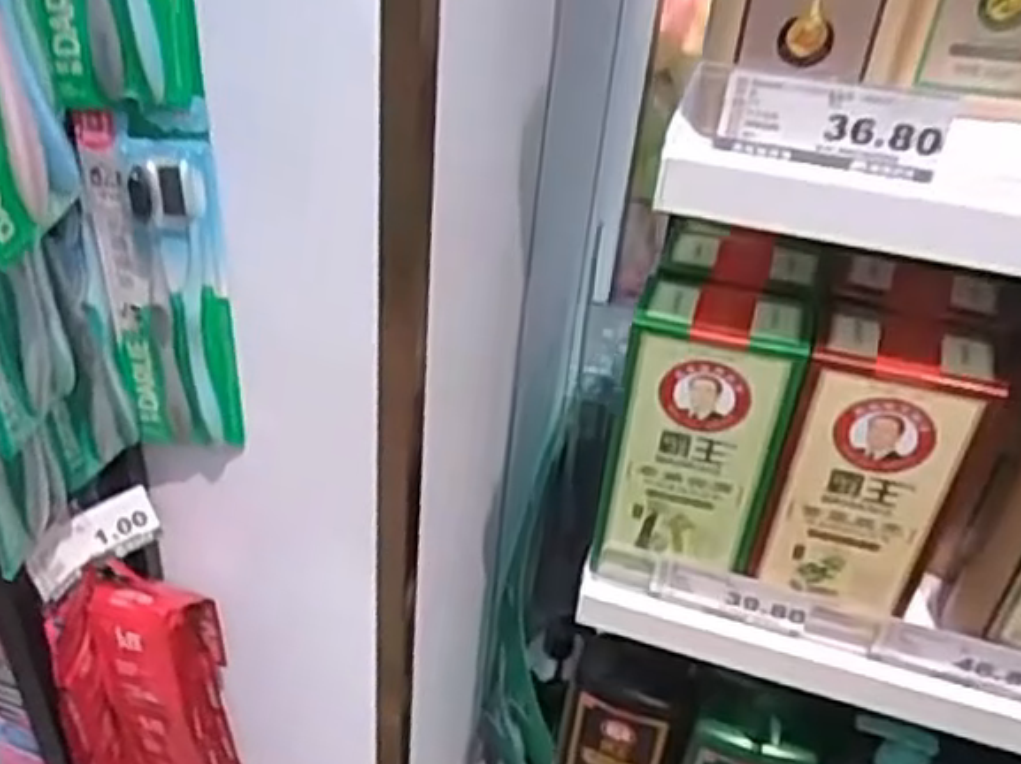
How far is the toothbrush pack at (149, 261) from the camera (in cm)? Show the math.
Endpoints: (119, 119), (170, 445)
True span ≈ 18.8 cm
Apparent span = √((170 - 119)² + (445 - 119)²) = 330 px
Focal length ≈ 1120 px
Distance from the camera = focal length · true span / apparent span = 1120 · 18.8 / 330 = 63.8 cm
